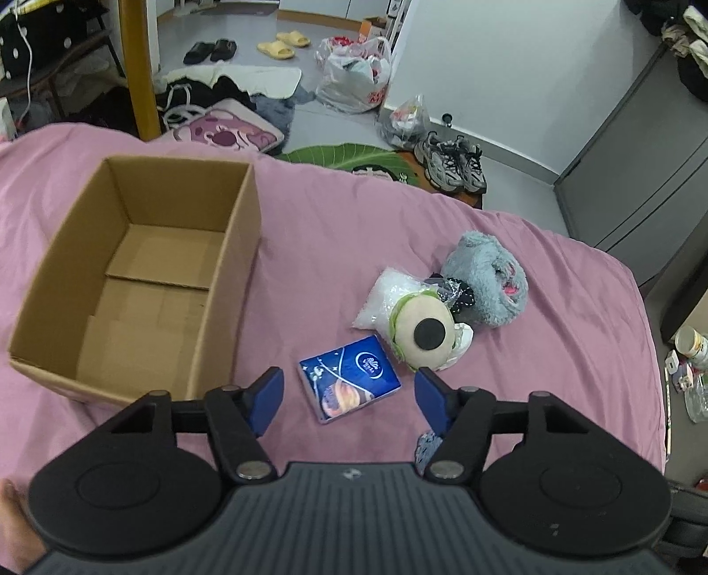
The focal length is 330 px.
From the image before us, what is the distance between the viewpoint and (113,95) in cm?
74.2

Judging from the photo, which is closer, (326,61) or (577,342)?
(577,342)

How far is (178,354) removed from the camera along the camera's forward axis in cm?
23.9

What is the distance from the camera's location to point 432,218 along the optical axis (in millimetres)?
361

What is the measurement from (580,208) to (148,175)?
147.0 cm

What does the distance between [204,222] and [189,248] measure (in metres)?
0.03

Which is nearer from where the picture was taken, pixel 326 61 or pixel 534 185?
pixel 326 61

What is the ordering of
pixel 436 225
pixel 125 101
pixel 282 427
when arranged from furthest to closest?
pixel 125 101
pixel 436 225
pixel 282 427

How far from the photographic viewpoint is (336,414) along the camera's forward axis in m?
0.23

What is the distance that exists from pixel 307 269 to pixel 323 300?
3.5 centimetres

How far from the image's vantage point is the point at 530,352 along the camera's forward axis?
31.1cm

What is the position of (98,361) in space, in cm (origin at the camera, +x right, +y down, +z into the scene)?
(-21.4, 5.6, 21.5)

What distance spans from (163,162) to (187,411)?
0.23 metres

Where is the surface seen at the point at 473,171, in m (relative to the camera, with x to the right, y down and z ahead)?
(0.424, -0.426, 1.024)

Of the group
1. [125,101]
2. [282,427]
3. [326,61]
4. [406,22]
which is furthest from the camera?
[326,61]

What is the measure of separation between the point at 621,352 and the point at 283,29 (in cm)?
221.9

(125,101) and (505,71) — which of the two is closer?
(125,101)

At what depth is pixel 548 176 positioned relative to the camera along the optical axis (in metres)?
1.24

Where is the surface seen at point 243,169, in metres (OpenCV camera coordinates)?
(-0.085, -0.100, 0.238)

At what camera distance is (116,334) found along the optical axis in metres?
0.23

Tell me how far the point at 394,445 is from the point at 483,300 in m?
0.14

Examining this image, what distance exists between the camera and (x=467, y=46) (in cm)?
84.8

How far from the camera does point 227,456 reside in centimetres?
6.4
